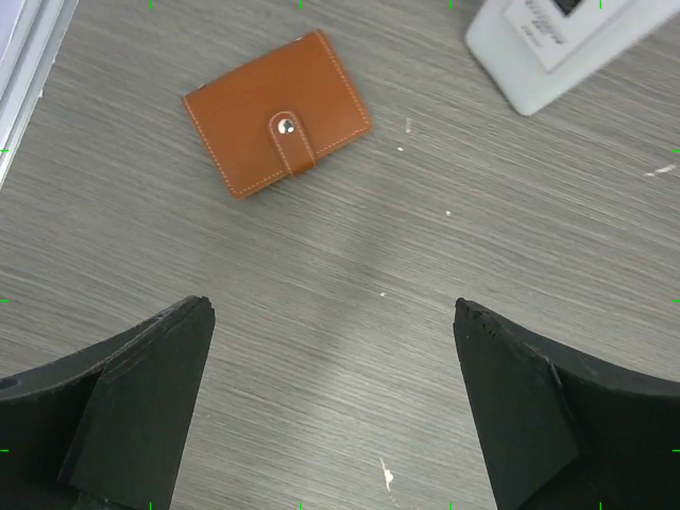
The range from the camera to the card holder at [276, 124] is 0.26 m.
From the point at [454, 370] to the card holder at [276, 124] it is 0.20 m.
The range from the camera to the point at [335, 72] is 0.27 m.
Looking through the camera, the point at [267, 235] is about 0.28 m away.
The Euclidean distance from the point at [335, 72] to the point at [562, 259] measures 0.20 m.
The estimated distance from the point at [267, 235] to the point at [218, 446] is 0.15 m.
